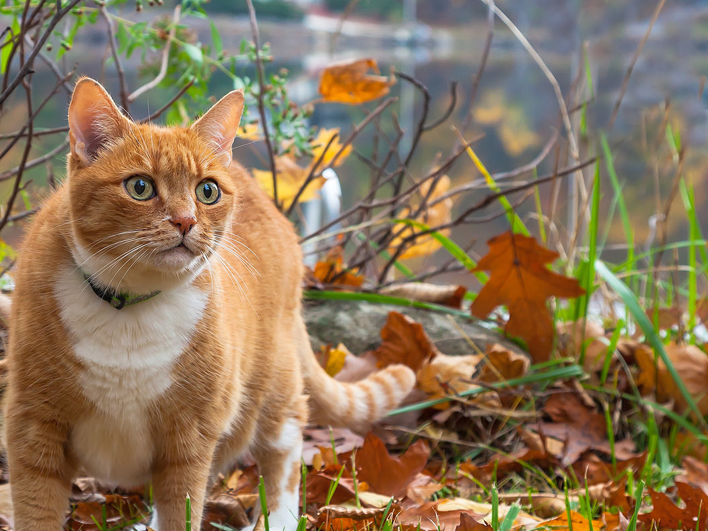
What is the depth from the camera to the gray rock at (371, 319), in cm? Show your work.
Opposite edges: (310, 342), (514, 342)
Physical size across the view ≈ 18.8 cm
Size in the image = 514 − 310 = 204 px
Focal length ≈ 3050 px
Depth = focal length × physical size ÷ size in the image = 3050 × 18.8 ÷ 204 = 281.1 cm
